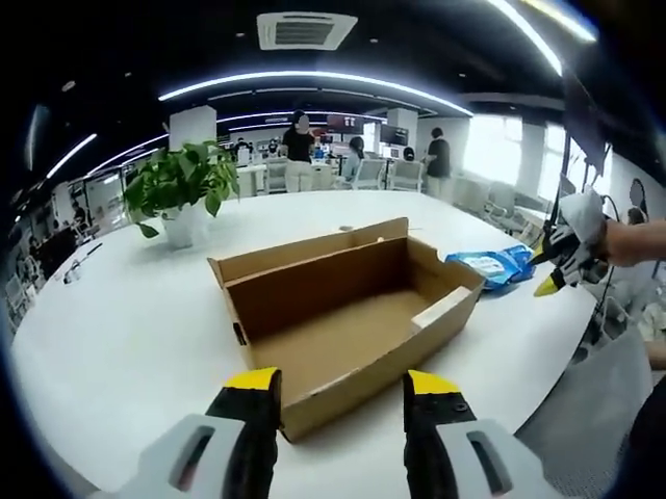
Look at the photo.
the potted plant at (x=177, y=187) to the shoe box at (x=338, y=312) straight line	18 in
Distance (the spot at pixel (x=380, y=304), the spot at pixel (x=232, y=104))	240 in
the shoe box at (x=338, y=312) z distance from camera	13 in
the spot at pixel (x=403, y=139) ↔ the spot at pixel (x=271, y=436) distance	151 in
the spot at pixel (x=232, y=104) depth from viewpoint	149 in
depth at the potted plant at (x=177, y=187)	15 in
